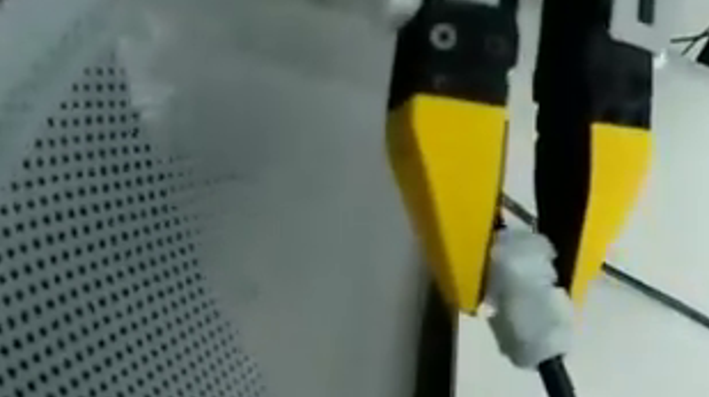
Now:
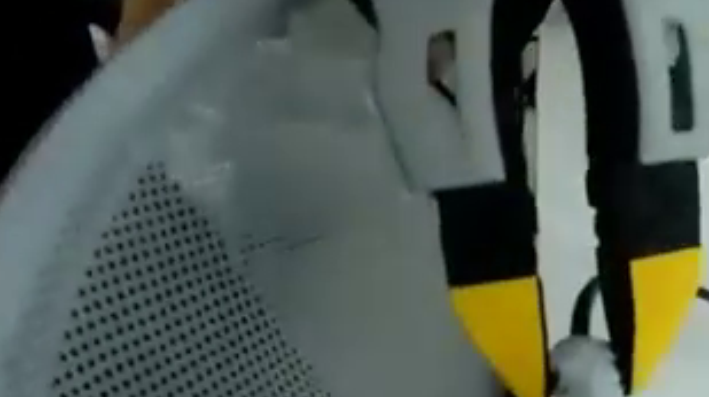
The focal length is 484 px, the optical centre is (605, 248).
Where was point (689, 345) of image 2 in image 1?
[606, 315]
